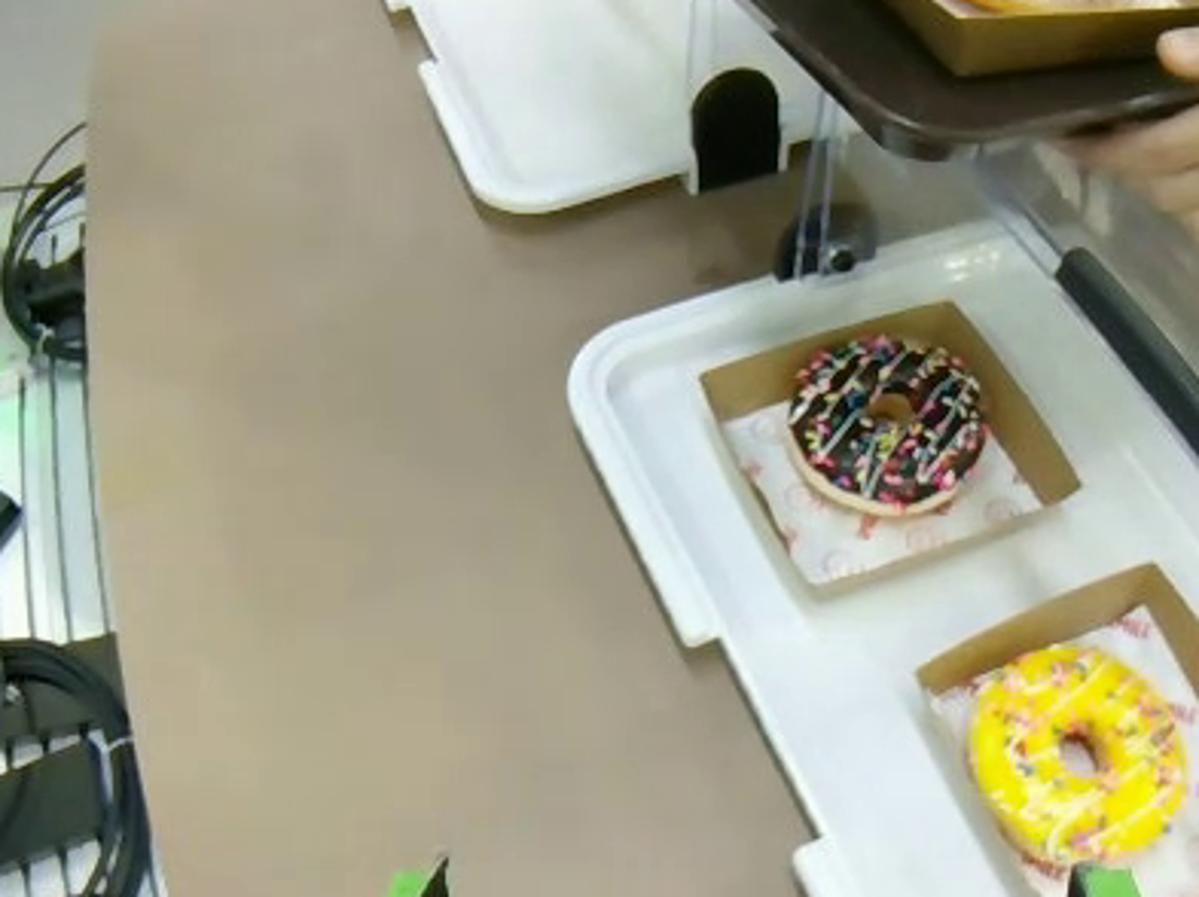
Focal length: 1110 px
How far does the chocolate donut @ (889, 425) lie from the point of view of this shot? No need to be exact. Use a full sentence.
The depth at the chocolate donut @ (889, 425) is 50 centimeters.

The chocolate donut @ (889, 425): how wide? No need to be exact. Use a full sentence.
The breadth of the chocolate donut @ (889, 425) is about 9 centimeters.

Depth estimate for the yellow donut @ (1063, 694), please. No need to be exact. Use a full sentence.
The yellow donut @ (1063, 694) has a depth from the camera of 43 centimeters.

